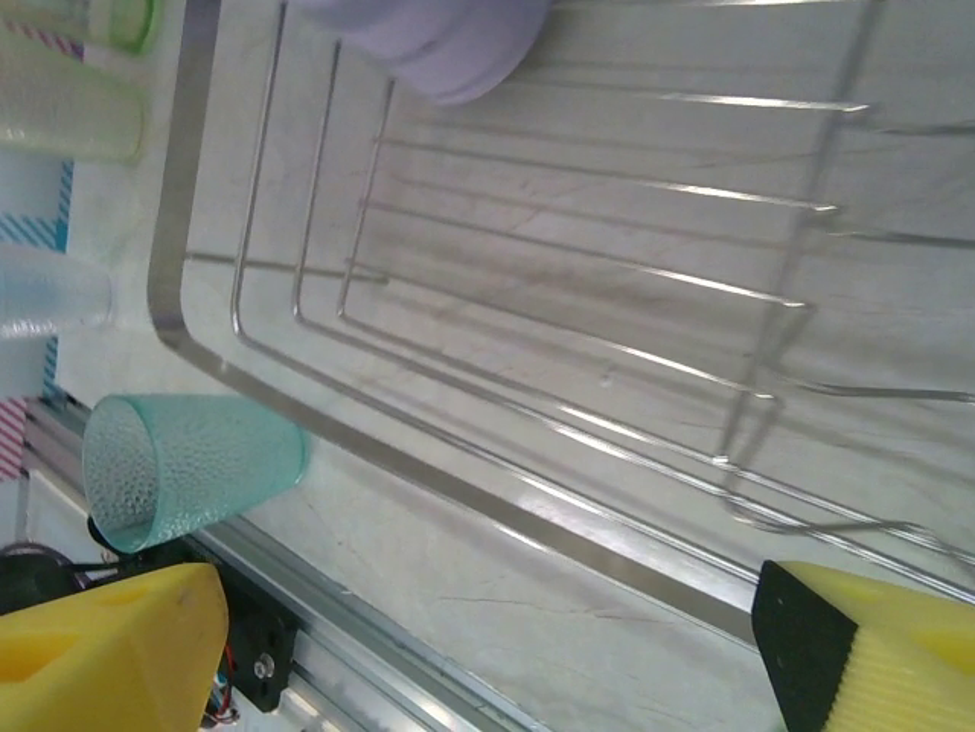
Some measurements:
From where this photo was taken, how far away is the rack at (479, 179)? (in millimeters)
283
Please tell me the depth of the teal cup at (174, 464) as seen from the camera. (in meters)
0.273
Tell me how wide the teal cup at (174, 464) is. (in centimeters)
6.7
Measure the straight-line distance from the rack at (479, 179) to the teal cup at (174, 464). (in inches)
7.6
